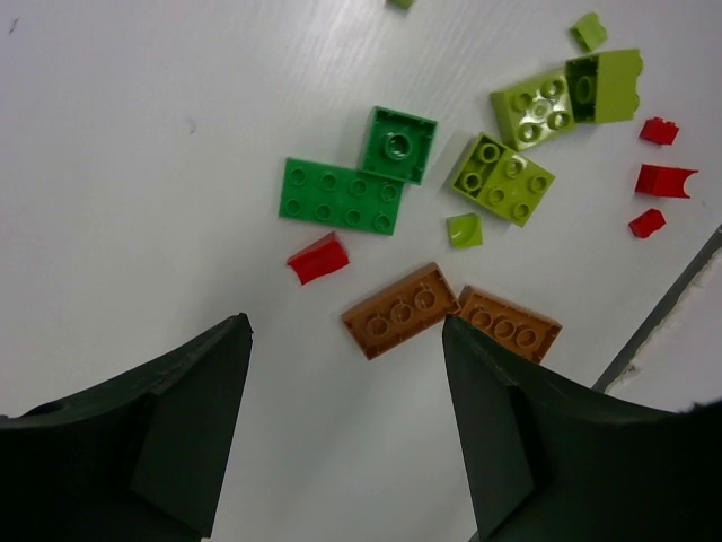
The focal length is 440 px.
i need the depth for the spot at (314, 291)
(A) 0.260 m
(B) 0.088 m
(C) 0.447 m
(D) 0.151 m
(A)
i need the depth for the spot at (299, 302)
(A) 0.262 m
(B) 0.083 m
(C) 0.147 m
(A)
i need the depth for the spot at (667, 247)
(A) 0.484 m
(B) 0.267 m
(B)
